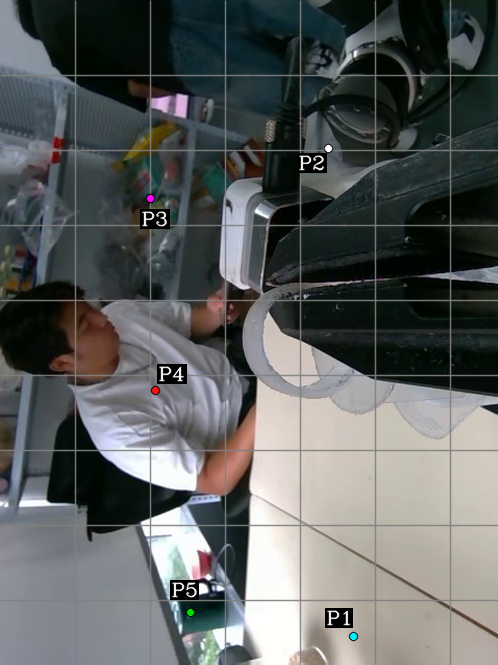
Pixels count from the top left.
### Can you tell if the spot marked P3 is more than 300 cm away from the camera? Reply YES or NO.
NO

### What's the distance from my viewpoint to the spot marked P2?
approx. 25.2 cm

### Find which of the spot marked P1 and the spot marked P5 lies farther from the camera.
the spot marked P5

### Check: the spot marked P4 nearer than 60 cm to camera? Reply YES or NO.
NO

